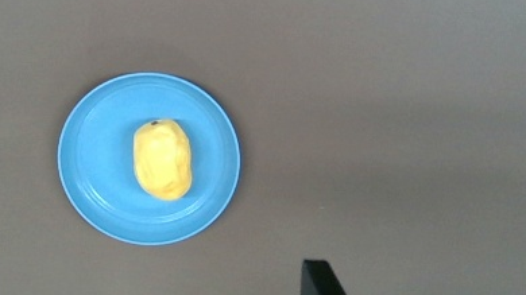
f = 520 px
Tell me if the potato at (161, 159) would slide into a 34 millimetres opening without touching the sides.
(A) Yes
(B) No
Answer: (B) No
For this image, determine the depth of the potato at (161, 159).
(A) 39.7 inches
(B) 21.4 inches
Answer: (B) 21.4 inches
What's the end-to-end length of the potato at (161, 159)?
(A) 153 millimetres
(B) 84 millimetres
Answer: (B) 84 millimetres
